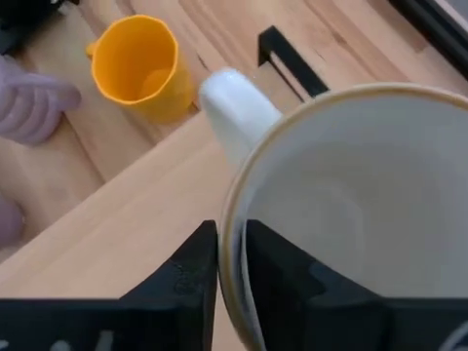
**Question:** How does the arm need to move the fingertips, in the gripper frame, to reach the white mug located at (363,204)? Reply in plain English.
**Answer:** Getting the fingertips onto the white mug located at (363,204) requires moving 49 mm right, 5 mm up and 12 mm forward.

